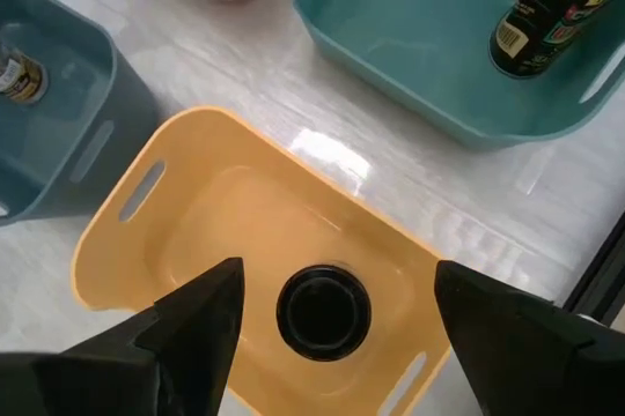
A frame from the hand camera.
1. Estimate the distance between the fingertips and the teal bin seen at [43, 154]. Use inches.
Straight-line range from the fingertips to the teal bin seen at [43, 154]: 12.6 inches.
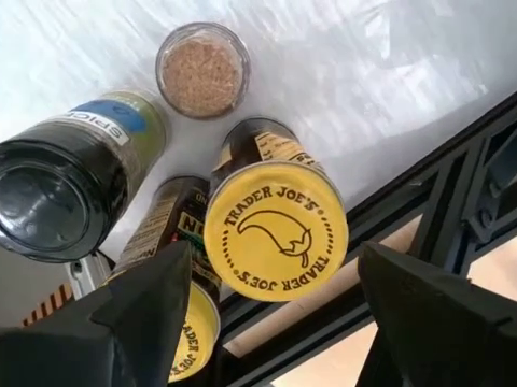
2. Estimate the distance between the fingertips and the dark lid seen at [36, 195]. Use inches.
Straight-line range from the fingertips to the dark lid seen at [36, 195]: 3.1 inches.
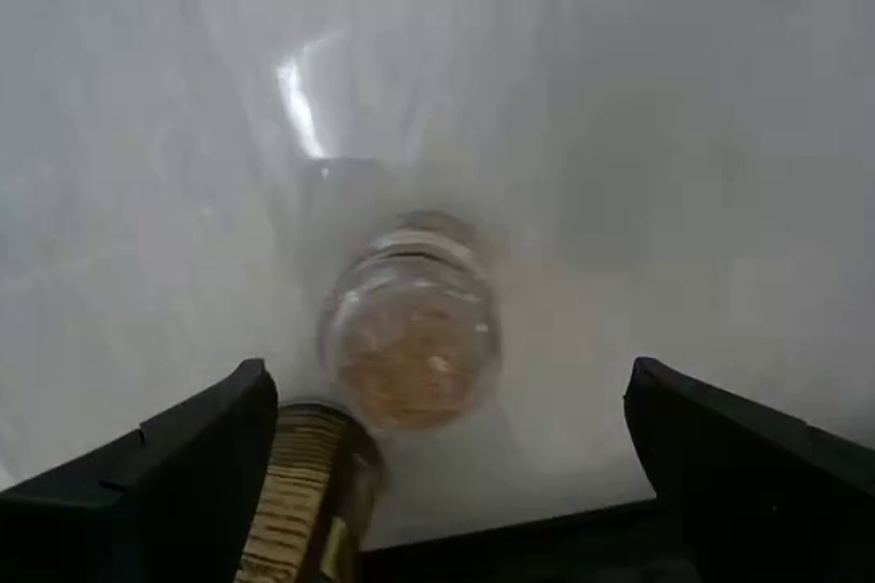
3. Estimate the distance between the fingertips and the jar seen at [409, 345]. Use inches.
Straight-line range from the fingertips to the jar seen at [409, 345]: 0.7 inches.
